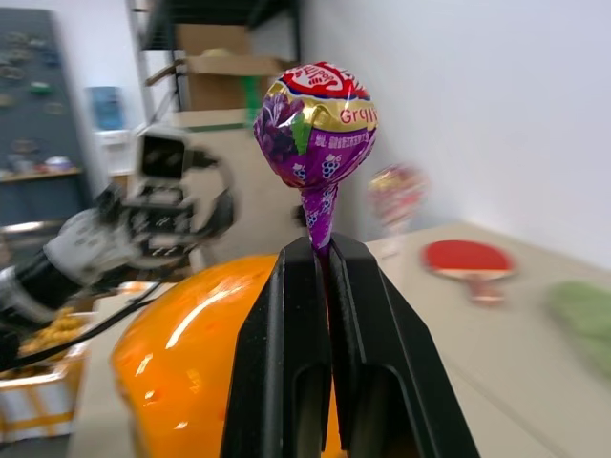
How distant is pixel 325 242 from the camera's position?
0.091 metres

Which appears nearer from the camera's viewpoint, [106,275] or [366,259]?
[366,259]

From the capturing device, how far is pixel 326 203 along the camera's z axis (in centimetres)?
9.1

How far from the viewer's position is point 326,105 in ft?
0.277

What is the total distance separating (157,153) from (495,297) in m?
0.522

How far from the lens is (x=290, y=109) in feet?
0.285

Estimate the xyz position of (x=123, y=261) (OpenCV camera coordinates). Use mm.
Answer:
(-152, 30, 324)

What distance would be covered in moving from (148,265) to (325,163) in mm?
274

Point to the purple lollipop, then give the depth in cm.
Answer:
[318, 123], 8.3 cm

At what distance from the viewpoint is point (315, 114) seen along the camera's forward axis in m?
0.084

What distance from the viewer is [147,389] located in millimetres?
178

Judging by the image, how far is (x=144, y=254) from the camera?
317 mm

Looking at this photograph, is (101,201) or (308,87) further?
(101,201)

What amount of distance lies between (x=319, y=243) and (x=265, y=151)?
26 mm

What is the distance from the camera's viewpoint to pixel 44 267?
0.337m

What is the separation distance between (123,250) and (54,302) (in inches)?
3.83

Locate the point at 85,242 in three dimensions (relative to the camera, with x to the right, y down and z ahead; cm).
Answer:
(-18.9, 1.4, 33.0)

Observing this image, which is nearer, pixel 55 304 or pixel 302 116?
pixel 302 116
